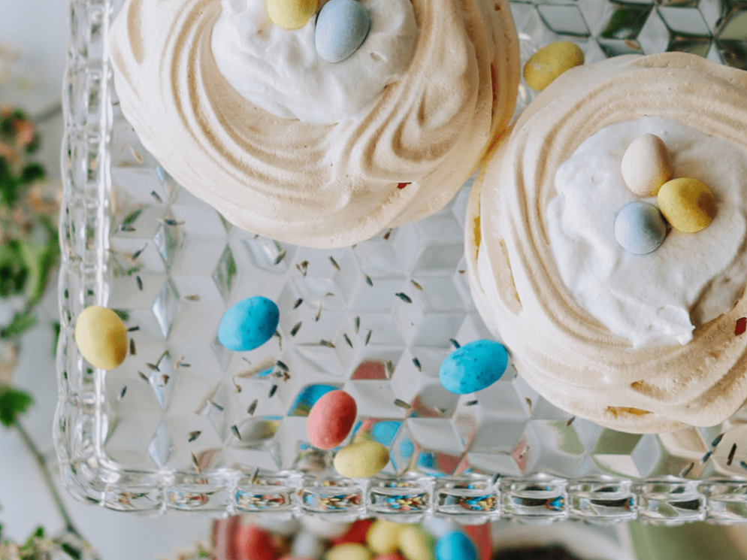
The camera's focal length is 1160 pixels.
From where this photo was taken, how far away is the meringue dessert on stand at (x=318, y=49)?
A) 65.5 cm B) 33.4 cm
=> B)
